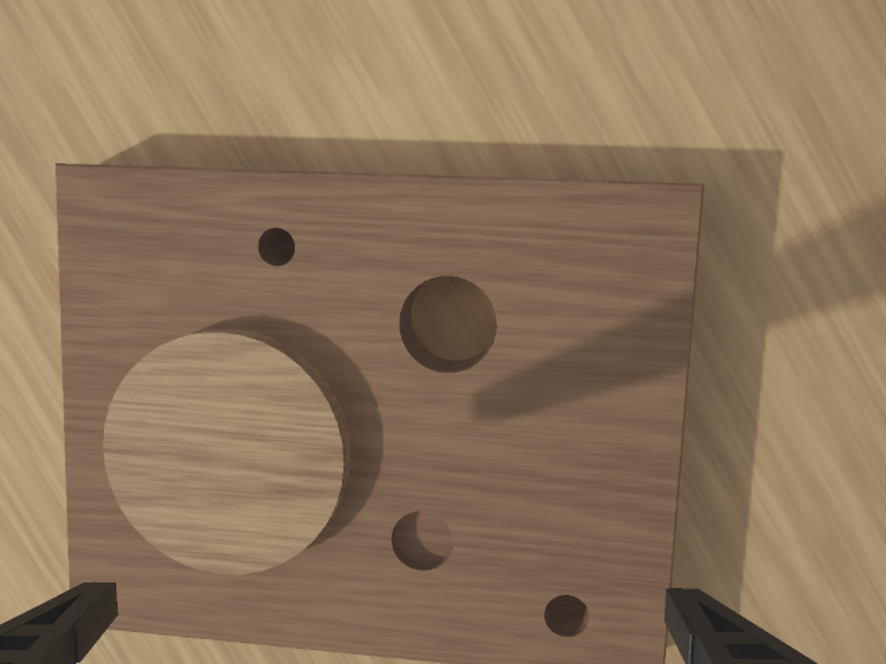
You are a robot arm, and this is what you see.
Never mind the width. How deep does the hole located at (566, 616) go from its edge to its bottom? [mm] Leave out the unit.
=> 8
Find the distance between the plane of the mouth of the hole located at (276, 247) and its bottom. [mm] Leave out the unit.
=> 11
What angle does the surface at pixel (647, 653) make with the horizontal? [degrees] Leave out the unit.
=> 0
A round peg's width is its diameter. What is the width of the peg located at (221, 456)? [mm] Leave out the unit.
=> 53
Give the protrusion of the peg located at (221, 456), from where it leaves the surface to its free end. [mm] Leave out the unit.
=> 6
